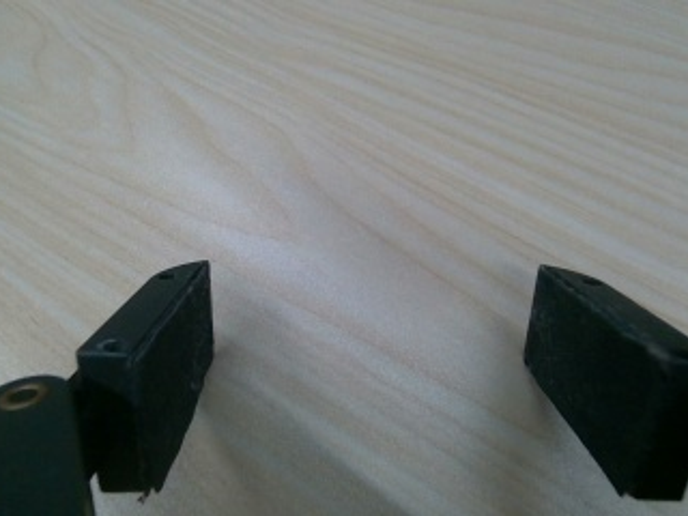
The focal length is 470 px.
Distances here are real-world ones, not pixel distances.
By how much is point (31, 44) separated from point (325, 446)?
167 millimetres

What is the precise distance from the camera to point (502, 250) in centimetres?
12.5

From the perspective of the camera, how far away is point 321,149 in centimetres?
13.9

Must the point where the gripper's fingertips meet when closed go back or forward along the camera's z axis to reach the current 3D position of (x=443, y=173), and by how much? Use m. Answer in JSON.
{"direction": "forward", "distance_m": 0.024}

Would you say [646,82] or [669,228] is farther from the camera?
[646,82]

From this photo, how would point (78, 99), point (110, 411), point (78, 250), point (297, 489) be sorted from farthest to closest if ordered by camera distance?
point (78, 99) → point (78, 250) → point (297, 489) → point (110, 411)

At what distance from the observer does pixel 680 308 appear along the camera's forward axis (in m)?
0.12

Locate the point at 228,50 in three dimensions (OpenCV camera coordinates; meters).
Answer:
(-0.040, -0.072, 0.159)

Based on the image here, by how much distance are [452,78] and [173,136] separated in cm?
9.2

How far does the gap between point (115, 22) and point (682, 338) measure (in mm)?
189

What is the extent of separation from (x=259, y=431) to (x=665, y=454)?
0.07 meters

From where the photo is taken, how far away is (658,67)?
0.531ft

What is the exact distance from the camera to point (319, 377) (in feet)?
0.35

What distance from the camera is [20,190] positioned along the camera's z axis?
5.06 inches

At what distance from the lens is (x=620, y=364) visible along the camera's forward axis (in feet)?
0.23

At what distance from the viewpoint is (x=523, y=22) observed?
171 millimetres

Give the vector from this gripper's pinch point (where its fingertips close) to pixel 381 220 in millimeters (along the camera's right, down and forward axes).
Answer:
(6, -17, 15)

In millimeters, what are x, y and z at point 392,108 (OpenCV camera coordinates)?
(15, -47, 148)

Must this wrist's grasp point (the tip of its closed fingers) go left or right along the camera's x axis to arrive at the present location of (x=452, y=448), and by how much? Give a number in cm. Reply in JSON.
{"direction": "right", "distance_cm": 1.9}

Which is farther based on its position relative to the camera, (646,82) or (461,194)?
(646,82)

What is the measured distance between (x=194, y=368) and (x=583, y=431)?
2.59 inches

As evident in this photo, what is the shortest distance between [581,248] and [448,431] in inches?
2.43

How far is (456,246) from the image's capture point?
12.5 cm

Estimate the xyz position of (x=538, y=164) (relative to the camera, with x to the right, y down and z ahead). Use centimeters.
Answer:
(5.7, -2.8, 14.0)

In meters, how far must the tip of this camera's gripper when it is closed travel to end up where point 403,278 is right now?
0.01

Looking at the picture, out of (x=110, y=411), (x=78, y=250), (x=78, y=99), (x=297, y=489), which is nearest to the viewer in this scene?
(x=110, y=411)
